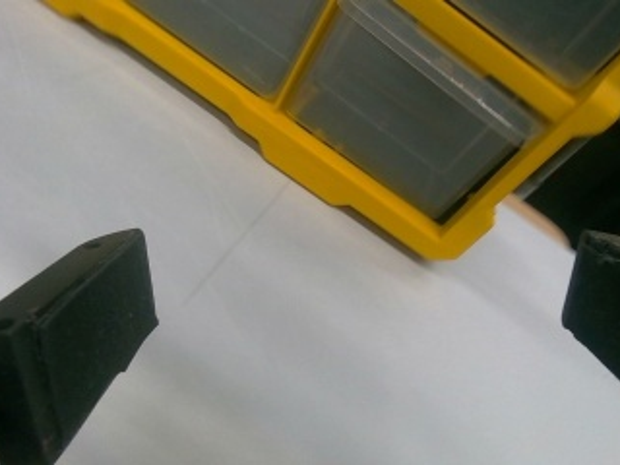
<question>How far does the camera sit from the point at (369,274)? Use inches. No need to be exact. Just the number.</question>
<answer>9</answer>
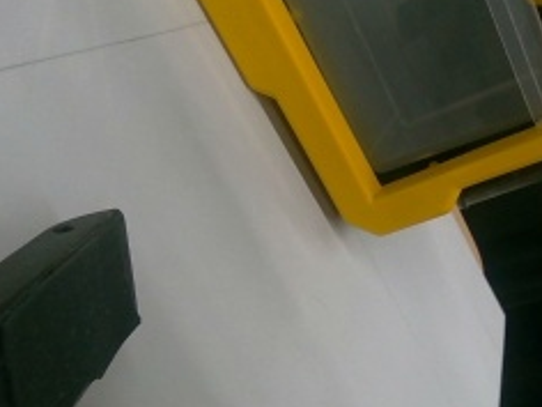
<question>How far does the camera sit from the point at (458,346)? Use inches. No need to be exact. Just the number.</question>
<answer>11</answer>
